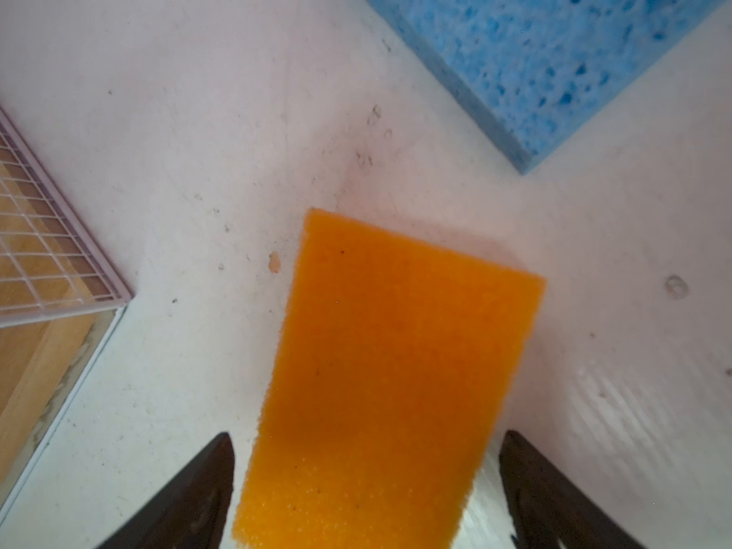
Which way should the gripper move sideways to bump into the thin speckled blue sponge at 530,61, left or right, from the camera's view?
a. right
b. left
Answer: a
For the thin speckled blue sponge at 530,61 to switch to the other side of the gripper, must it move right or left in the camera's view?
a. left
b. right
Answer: a
